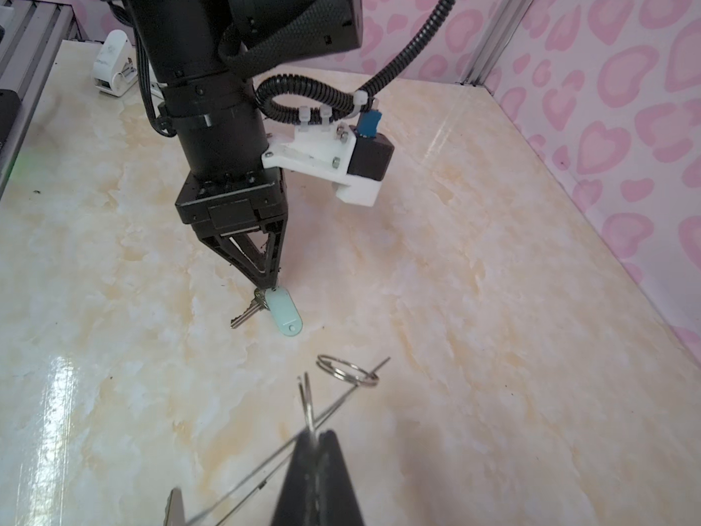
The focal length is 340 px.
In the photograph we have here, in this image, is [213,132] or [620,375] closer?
[213,132]

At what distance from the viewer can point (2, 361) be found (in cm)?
21.5

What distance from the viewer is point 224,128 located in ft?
0.646

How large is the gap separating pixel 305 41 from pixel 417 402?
0.866ft

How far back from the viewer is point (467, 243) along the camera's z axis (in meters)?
0.428

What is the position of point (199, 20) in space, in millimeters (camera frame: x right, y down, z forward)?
(-79, -117, 165)

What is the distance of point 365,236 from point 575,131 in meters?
0.421

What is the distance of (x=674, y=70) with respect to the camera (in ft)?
1.513

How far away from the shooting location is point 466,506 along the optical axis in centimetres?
26.6

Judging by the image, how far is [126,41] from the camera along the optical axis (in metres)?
0.380

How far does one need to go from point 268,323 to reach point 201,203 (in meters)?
0.129

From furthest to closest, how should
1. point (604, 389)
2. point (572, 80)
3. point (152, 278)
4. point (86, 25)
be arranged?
1. point (572, 80)
2. point (86, 25)
3. point (604, 389)
4. point (152, 278)

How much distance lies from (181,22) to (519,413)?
0.374m

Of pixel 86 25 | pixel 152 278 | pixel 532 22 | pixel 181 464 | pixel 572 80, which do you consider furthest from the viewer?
pixel 532 22

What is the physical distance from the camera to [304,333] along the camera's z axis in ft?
0.980

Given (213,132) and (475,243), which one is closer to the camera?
(213,132)

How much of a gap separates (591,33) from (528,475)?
584 mm

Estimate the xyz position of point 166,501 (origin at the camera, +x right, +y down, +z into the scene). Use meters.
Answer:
(-0.120, 0.144, 0.207)

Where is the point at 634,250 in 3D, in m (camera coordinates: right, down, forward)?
(0.387, -0.016, 0.511)

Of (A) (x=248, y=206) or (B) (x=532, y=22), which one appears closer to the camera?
(A) (x=248, y=206)

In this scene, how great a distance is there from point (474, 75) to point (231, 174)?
67.4cm

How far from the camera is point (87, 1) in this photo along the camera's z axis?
456 millimetres

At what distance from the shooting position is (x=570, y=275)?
45.0cm
